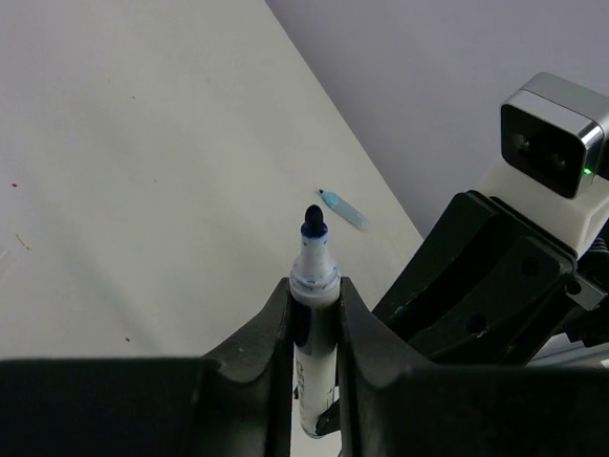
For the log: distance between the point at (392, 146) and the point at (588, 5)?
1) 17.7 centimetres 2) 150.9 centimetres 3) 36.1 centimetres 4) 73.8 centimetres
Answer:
3)
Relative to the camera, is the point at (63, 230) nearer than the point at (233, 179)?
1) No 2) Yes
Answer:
2)
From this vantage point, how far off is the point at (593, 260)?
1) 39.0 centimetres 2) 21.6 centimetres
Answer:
2)
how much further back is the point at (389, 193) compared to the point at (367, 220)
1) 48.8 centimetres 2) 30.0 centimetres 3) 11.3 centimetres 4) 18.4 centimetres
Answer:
3)
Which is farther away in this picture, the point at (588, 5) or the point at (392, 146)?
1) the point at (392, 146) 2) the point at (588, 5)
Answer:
1)
